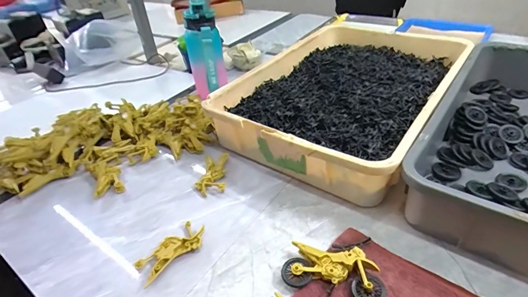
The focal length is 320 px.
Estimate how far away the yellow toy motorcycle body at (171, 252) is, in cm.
44.5
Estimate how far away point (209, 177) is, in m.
0.557
